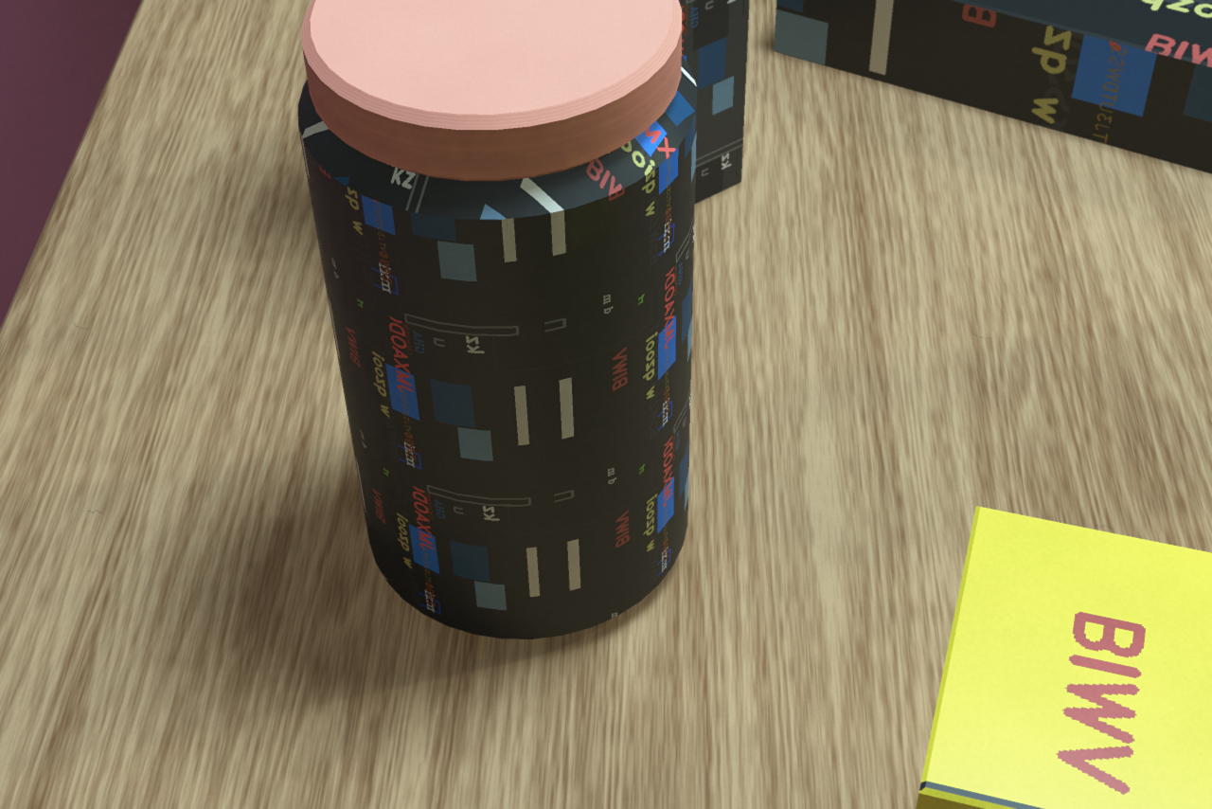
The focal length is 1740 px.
camera range to the jar at (509, 295) (centimeters): 33.9
camera range to the spot at (60, 675) (centimeters): 41.6
camera range to the spot at (1091, 530) (centimeters): 31.2
camera range to the spot at (1204, 240) (centimeters): 52.6
